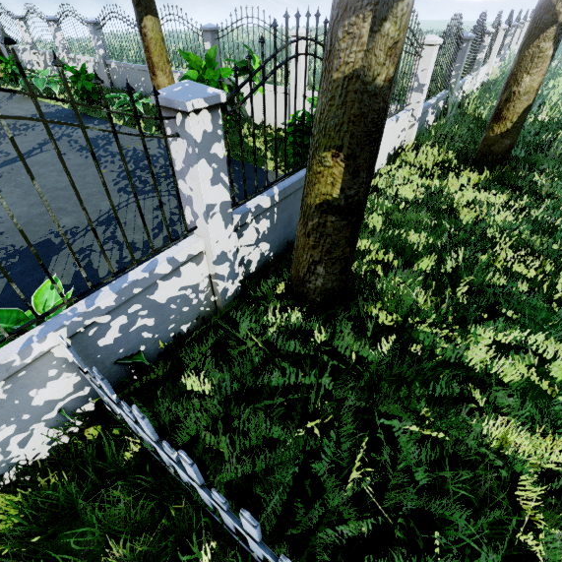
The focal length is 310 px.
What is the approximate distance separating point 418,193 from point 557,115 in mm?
7492

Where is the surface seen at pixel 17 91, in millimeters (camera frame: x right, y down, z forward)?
(-1446, -1046, 1709)

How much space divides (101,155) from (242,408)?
8358 mm

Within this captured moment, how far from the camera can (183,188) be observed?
302 cm

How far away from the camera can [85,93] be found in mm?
10538

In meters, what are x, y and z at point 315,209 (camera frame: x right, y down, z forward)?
(0.33, -0.70, 3.02)

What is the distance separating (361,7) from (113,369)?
3.60 meters

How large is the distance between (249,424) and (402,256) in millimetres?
3061

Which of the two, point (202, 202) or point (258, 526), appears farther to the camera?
point (202, 202)

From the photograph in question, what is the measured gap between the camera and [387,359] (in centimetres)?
316

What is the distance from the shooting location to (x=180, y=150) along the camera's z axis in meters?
2.73

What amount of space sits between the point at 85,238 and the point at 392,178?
5890mm

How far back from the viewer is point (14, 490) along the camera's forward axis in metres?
2.63

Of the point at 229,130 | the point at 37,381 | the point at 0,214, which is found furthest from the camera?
the point at 229,130

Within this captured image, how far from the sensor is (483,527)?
2.25m

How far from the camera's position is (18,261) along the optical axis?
496 centimetres

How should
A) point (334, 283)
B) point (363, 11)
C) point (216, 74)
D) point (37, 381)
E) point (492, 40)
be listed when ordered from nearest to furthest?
point (363, 11), point (37, 381), point (334, 283), point (216, 74), point (492, 40)

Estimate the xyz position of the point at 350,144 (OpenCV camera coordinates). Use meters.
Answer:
(0.58, -1.15, 2.58)

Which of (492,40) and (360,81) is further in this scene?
(492,40)

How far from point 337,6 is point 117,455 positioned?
399 centimetres

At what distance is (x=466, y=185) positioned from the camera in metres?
6.19

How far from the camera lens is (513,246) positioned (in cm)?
456

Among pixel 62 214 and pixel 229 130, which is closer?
pixel 62 214
